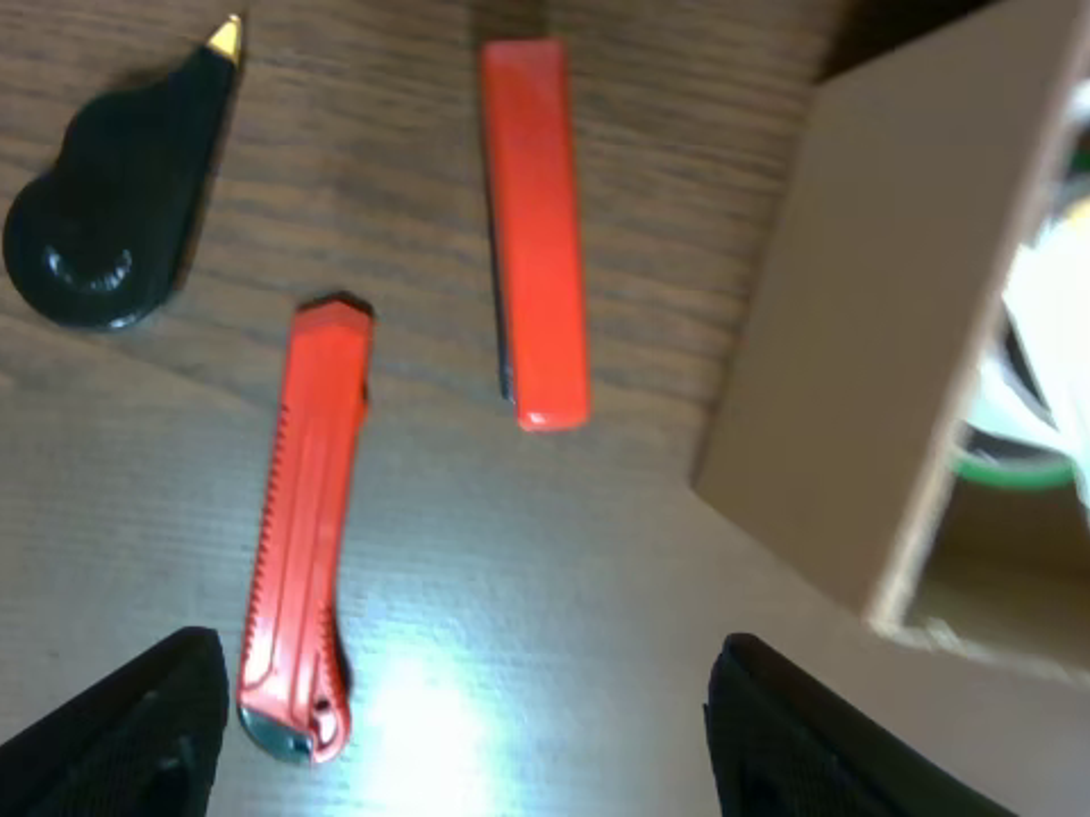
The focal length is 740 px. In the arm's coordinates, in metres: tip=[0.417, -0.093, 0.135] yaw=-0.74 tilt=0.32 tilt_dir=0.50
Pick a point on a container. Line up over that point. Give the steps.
Container: at (877, 341)
Spot straight below the gripper: (411, 443)
Error right in the picture ≈ 0.107 m
Error up in the picture ≈ 0.039 m
Picture right, in the arm's axes = (cos(yaw), sin(yaw)) = (cos(-0.74), sin(-0.74)) = (0.738, -0.674)
Picture up, in the arm's axes = (-sin(yaw), cos(yaw)) = (0.674, 0.738)
Move = error right * picture right + error up * picture up = 0.107 * (0.738, -0.674) + 0.039 * (0.674, 0.738) = (0.105, -0.043) m
New position = tip + move = (0.417, -0.093) + (0.105, -0.043) = (0.522, -0.136) m
Length of the move = sqrt(0.105^2 + (-0.043)^2) = 0.113 m
Already lined up (within 0.02 m)? 0.113 >= 0.02, so no
